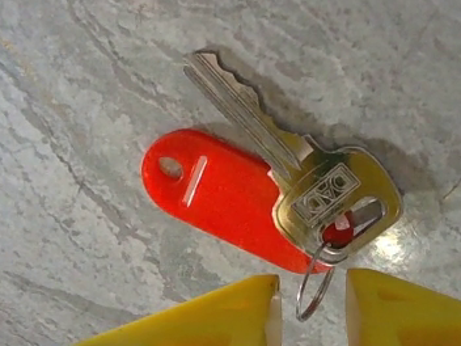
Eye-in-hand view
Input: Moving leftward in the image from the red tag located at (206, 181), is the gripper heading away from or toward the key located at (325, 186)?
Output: away from
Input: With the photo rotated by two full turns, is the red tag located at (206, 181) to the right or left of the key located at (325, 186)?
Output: left
